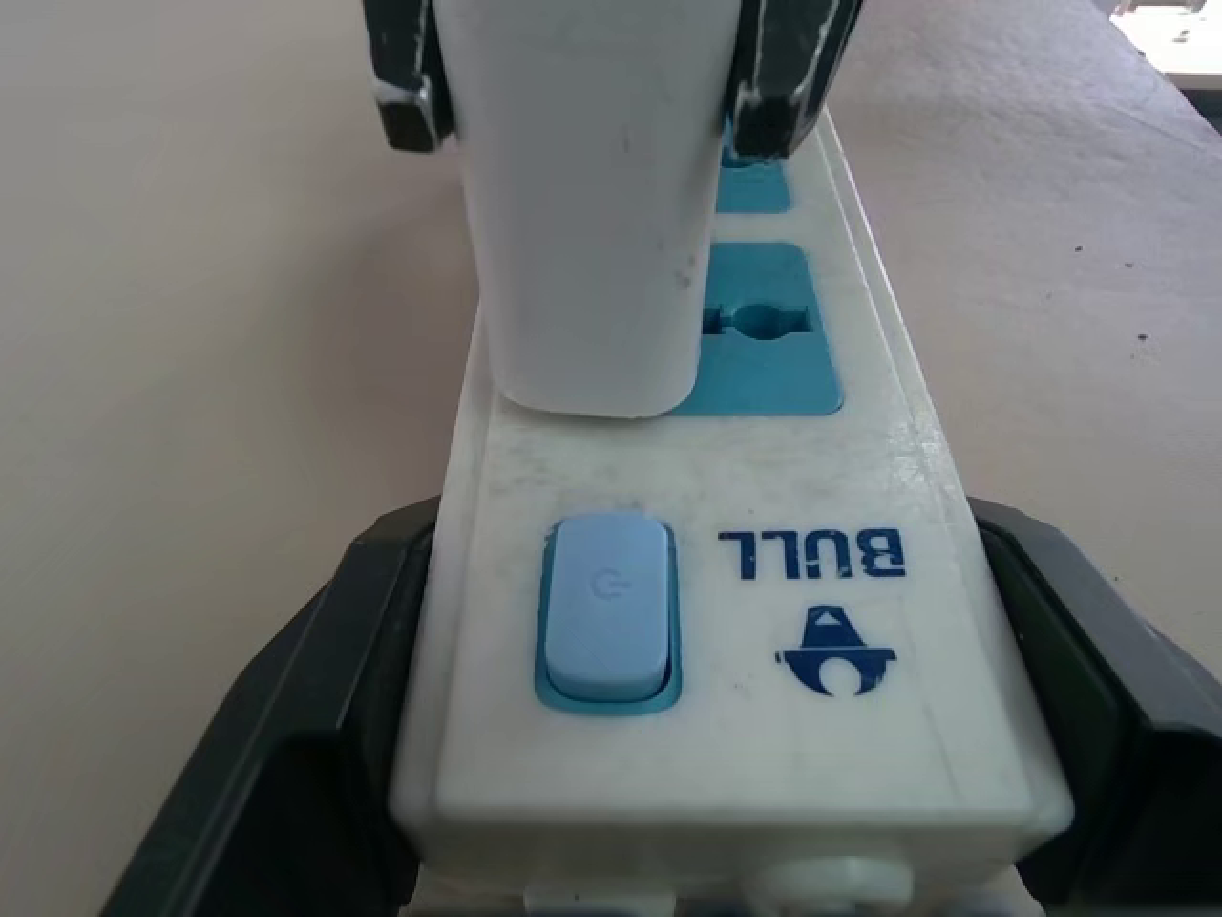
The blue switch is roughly 1.2 centimetres across.
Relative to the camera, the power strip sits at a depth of 7.1 centimetres.
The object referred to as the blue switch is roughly 1.9 centimetres long.
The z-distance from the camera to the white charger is 6.9 centimetres.
